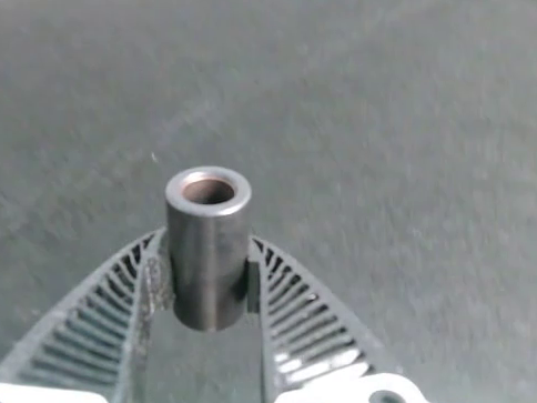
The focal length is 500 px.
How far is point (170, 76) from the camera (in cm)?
31.0
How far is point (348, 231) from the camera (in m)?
0.246
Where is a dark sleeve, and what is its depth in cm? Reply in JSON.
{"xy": [206, 234], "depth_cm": 11.5}
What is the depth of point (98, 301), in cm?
10.2
